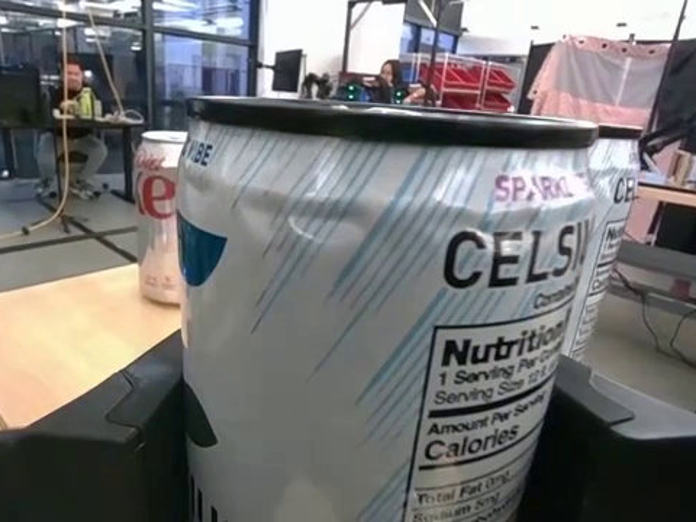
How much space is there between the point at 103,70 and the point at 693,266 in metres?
4.212

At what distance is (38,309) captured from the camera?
314 mm

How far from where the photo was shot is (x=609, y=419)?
64mm

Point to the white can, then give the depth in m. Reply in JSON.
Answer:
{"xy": [374, 313], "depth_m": 0.044}

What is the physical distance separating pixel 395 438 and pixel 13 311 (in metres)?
0.353

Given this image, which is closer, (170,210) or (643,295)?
(170,210)

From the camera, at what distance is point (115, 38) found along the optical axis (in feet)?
12.629

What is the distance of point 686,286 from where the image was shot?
96.55 inches

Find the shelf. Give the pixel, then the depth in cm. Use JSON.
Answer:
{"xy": [35, 341], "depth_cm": 27.8}

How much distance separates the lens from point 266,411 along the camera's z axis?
50 mm

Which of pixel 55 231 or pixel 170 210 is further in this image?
pixel 55 231

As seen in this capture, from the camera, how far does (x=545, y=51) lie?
13.227 feet

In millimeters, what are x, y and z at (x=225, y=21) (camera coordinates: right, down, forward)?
(-1191, -2332, 4438)

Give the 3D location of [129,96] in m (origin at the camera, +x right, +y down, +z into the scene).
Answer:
(-1.955, -1.475, 4.029)

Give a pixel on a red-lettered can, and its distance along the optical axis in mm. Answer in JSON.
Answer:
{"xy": [160, 215], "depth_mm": 313}

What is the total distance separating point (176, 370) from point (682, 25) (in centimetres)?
481.8

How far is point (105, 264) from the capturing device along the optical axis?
2.767 m

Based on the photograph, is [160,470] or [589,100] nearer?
[160,470]

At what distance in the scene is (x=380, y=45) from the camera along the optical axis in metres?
3.929

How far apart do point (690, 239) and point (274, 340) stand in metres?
2.860
